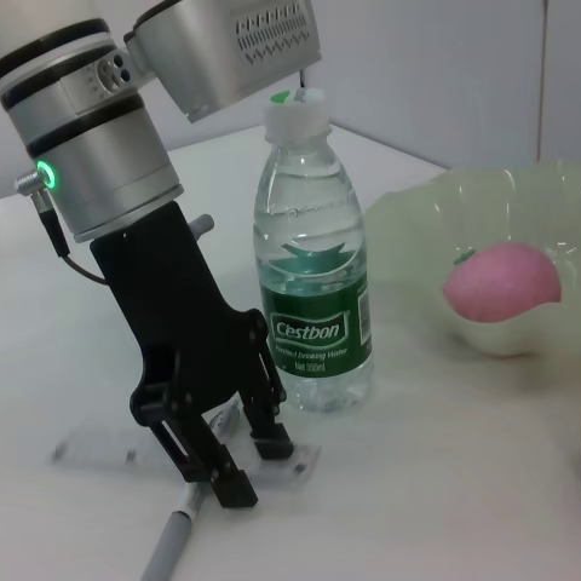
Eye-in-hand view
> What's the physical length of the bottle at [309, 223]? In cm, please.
18.0cm
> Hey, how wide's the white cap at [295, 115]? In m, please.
0.030m
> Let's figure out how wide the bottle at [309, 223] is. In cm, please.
5.7cm
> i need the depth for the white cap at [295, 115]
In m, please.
0.349m
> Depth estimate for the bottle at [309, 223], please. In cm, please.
37.0cm
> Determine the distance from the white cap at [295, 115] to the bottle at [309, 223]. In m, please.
0.054m
